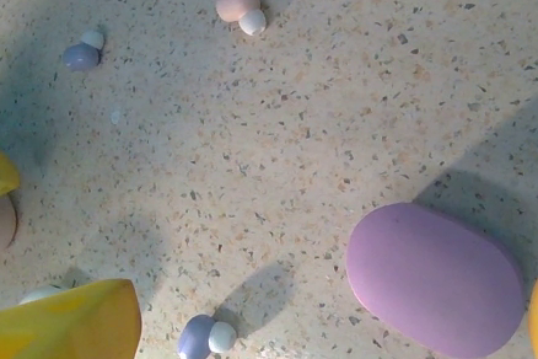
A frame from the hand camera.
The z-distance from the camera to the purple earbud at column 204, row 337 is 20.6 centimetres.
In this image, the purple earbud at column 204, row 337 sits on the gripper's left.
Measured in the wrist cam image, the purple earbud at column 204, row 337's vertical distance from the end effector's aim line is 10.1 centimetres down.
